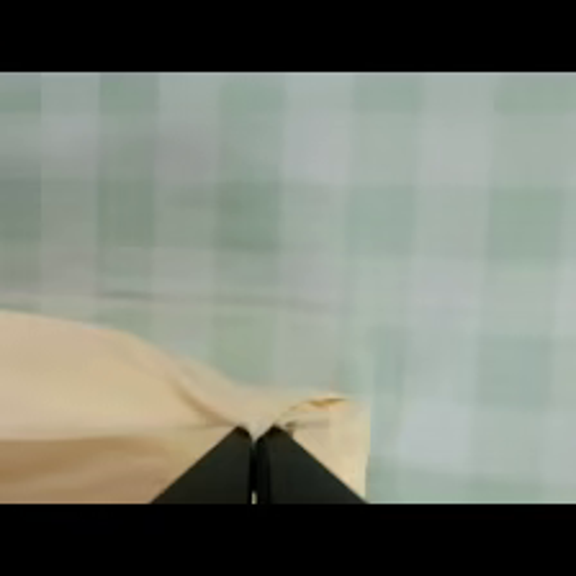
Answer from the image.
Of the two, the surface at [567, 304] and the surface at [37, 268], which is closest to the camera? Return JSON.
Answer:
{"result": "surface at [567, 304]"}
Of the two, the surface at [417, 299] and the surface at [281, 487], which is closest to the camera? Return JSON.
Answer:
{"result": "surface at [281, 487]"}
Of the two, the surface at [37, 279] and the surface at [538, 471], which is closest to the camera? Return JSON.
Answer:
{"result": "surface at [538, 471]"}
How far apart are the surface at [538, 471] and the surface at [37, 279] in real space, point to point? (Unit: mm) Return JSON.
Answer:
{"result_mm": 332}
